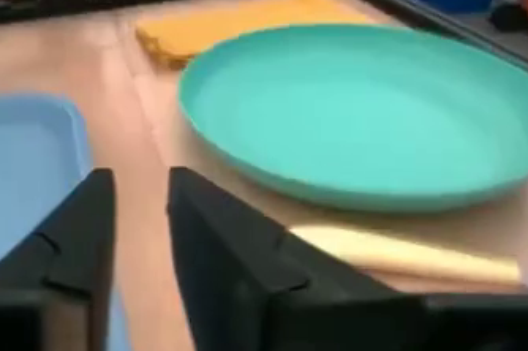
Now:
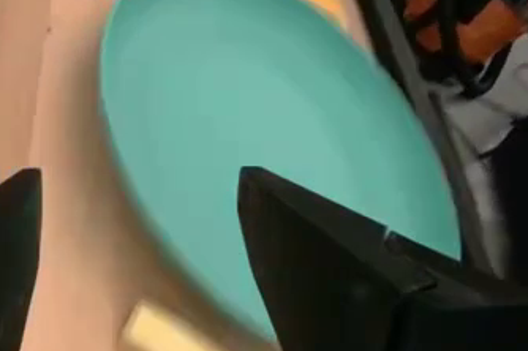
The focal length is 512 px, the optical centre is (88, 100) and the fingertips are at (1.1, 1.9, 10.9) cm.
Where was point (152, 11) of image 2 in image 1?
[209, 82]
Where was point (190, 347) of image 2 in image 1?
[364, 238]
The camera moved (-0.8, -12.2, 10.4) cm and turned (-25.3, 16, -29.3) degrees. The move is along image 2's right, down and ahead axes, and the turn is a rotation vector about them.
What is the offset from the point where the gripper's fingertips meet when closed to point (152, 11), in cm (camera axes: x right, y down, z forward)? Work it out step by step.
Match in image 1: (209, 82)
Lens distortion: small
With the camera's turn undone = (209, 82) rotated by (25.3, -16, 29.3) degrees = (126, -118)
Disparity in y = -118 - 11 = -129 px
Pixels from centre = -118 - 100 = -218 px
Depth = (focal length × move down - pixels from centre × move ahead) / disparity = (512 × (-12.2) - (-218) × 10.4) / (-129) = (-6246.4 - (-2267.2)) / (-129) = -3979.2 / (-129) = 30.8 cm
Right of the camera = (x - centre x) × depth / focal length = (152 - 88) × 30.8 / 512 = 3.9 cm
Down from the camera = (y - centre y) × depth / focal length = (11 - 100) × 30.8 / 512 = -5.4 cm
Offset = (right, down, depth) - fingertips = (3.9, -5.4, 30.8) - (1.1, 1.9, 10.9) = (2.8, -7.3, 19.9) cm
Would closing now pinch that exact spot? no
